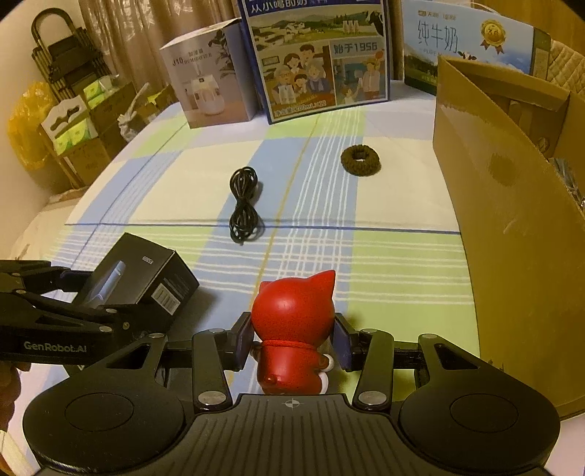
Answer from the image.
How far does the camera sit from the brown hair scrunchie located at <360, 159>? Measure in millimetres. The brown hair scrunchie located at <360, 159> sits about 306mm away.
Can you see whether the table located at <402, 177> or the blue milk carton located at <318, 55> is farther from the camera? The blue milk carton is more distant.
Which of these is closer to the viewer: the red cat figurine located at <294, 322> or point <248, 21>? The red cat figurine located at <294, 322>, I think.
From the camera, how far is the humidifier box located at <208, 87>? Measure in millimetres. The depth is 387mm.
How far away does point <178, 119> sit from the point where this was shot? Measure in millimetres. Its depth is about 523mm.
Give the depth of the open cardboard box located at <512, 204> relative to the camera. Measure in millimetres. 114mm.
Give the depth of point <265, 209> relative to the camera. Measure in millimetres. Looks like 282mm.
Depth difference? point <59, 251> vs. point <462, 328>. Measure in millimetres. Around 153mm deeper.
